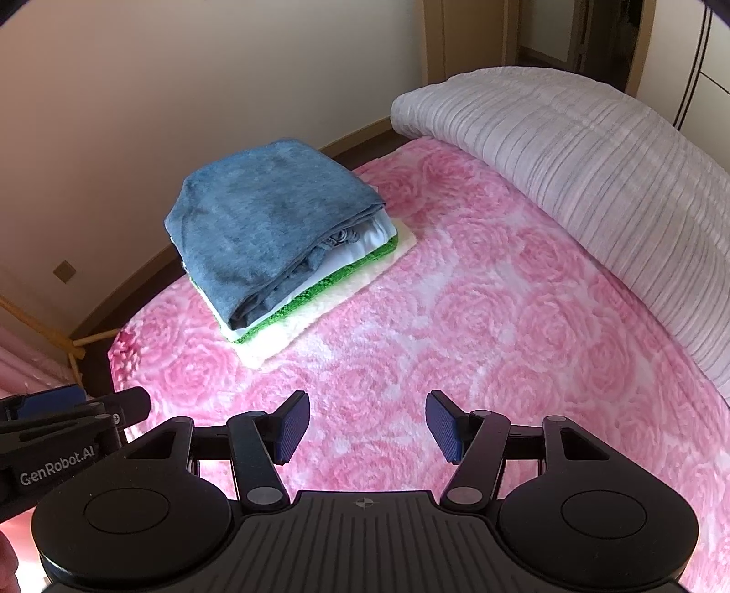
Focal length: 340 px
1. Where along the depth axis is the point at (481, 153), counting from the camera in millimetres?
The camera is 592 millimeters from the point at (481, 153).
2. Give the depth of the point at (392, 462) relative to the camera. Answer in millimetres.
Somewhere near 410 millimeters.
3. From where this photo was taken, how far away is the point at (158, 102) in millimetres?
That's 848 millimeters.
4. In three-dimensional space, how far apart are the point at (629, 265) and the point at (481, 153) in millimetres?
My estimate is 352 millimeters.
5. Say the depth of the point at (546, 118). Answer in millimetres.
Depth: 523 millimeters.
